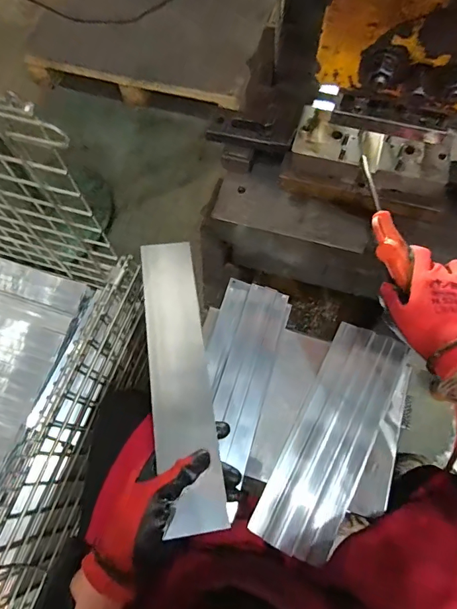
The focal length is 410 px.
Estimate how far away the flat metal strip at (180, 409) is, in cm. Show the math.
Edges: (160, 243), (197, 533)
True span: about 32.0 cm
Span in pixels = sqrt((197 - 160)^2 + (533 - 243)^2) = 292 px
Distance = focal length * true span / span in pixels = 410 * 32.0 / 292 = 44.9 cm
